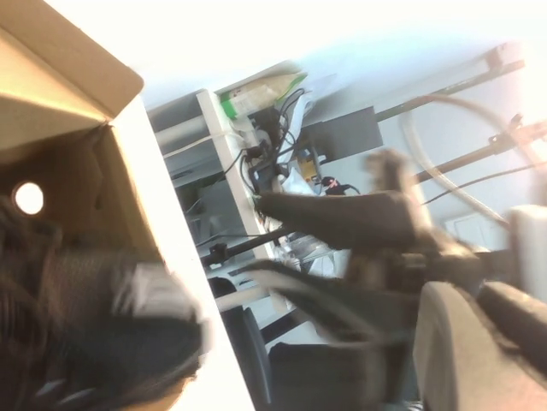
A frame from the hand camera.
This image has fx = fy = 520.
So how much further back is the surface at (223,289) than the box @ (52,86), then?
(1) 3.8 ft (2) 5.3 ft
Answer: 1
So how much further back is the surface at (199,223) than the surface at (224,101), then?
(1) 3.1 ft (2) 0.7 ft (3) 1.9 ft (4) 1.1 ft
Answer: 1
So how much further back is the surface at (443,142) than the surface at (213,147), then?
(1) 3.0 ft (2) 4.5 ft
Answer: 1
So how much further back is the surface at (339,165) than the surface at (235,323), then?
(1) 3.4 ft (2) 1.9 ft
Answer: 1
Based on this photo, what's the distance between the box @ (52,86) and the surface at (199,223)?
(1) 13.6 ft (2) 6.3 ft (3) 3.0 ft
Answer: 2
